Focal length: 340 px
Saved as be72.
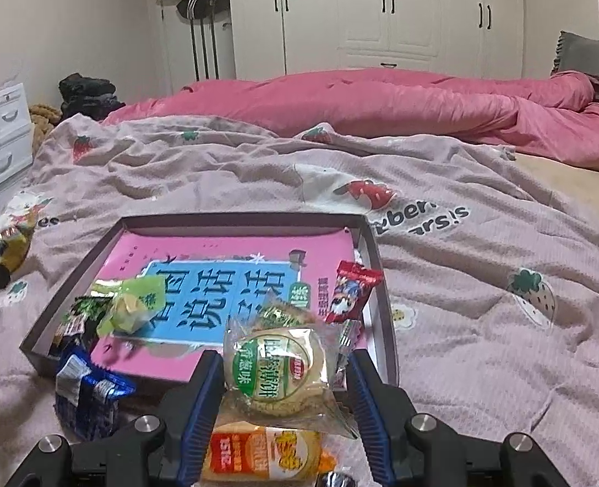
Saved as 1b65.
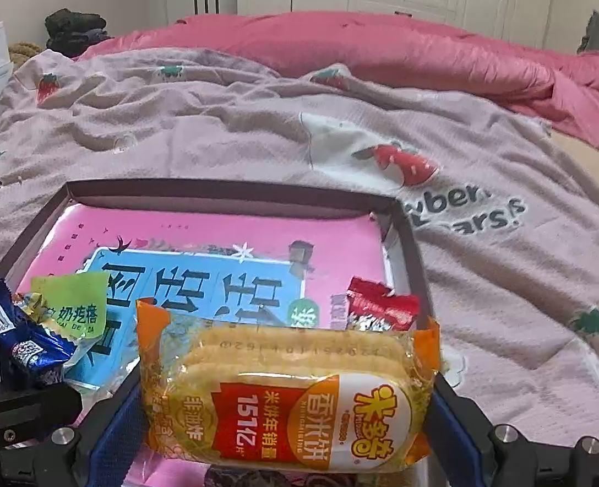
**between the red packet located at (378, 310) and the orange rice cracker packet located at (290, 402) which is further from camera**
The red packet, it's more distant.

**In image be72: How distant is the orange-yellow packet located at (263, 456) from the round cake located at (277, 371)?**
It's about 0.099 metres.

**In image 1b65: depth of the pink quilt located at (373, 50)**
It's about 0.561 metres away.

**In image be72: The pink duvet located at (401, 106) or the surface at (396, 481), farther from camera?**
Probably the pink duvet located at (401, 106).

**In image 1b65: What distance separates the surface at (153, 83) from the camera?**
It's roughly 0.469 metres from the lens.

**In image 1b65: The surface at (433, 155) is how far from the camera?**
Roughly 0.361 metres from the viewpoint.

